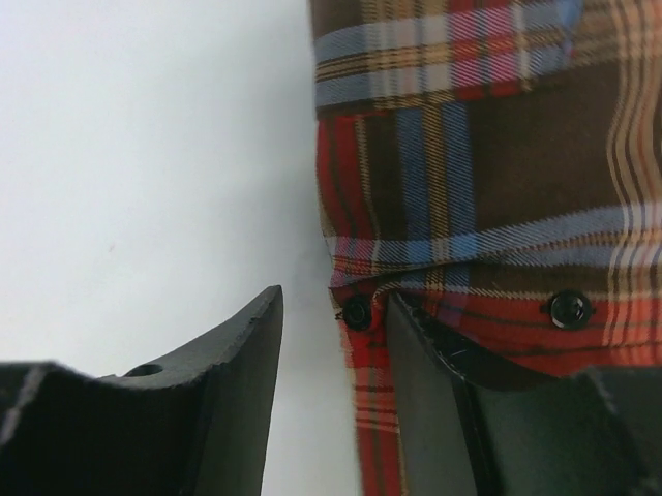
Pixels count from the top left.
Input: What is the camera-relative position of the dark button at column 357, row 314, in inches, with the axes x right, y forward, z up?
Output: (0.3, 5.7, -1.0)
